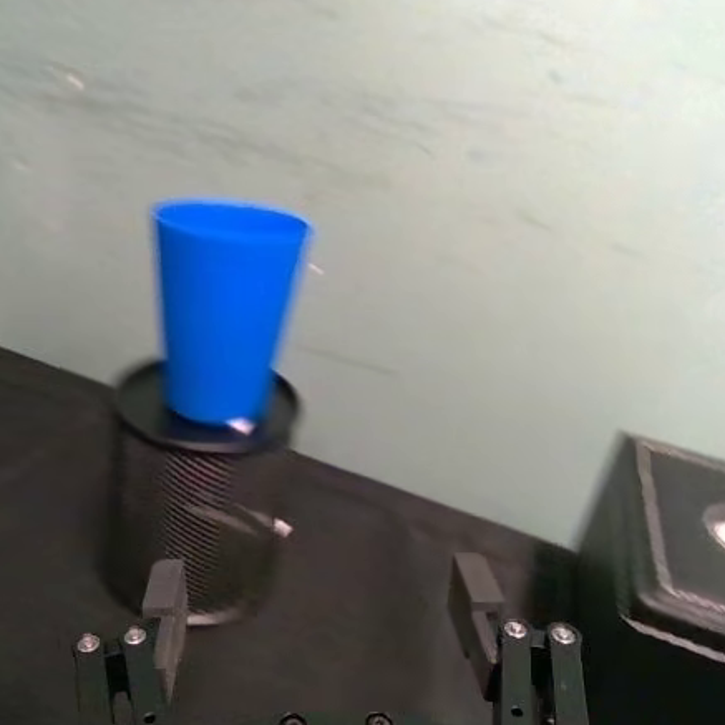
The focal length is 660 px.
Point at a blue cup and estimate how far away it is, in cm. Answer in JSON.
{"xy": [229, 254], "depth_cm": 23.3}
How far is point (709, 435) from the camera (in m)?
0.565
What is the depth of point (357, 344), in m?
0.684
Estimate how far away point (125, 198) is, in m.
0.752
